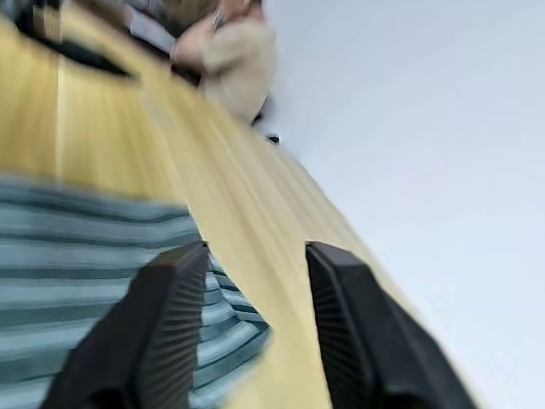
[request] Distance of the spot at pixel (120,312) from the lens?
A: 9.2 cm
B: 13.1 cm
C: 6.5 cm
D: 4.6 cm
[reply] C
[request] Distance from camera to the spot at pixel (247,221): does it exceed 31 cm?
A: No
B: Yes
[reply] B
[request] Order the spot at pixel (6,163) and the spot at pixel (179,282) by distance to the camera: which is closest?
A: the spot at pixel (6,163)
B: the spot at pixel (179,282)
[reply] B
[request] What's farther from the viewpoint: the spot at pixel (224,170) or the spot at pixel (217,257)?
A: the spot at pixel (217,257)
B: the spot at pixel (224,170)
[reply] B
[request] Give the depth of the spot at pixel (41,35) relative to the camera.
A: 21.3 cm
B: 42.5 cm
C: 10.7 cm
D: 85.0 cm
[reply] A
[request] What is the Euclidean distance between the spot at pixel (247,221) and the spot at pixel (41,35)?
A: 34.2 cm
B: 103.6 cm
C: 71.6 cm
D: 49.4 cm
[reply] A
